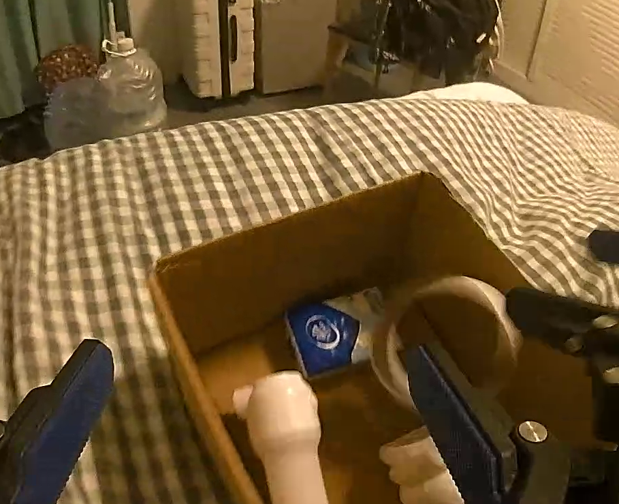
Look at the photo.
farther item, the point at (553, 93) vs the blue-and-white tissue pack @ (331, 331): the point at (553, 93)
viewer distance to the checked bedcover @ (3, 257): 10.7 in
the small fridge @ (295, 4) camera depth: 64.8 in
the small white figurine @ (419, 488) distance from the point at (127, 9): 84.1 in
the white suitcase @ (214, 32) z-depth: 60.2 in
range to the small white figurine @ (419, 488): 8.4 in
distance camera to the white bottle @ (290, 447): 8.6 in
